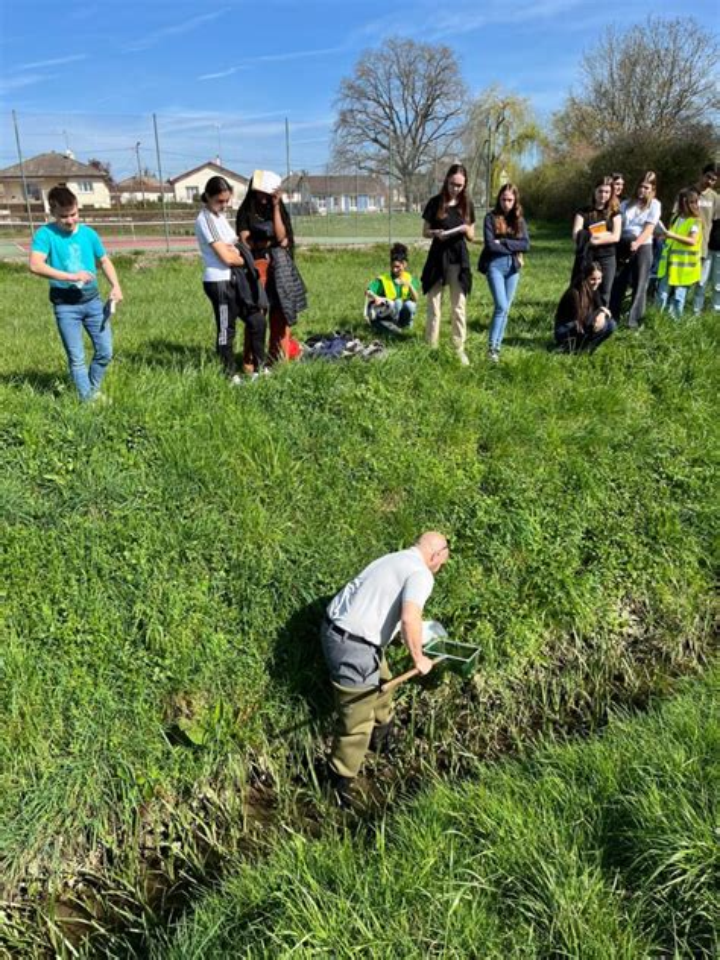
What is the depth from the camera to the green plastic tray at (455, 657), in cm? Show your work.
Edge pixels: (423, 648), (476, 662)
Actual span parallel to the image plane ≈ 29.8 cm
Span in the image = √((476 - 423)² + (662 - 648)²) = 55 px
Focal length ≈ 660 px
Depth = focal length · actual span / span in the image = 660 · 29.8 / 55 = 357.6 cm
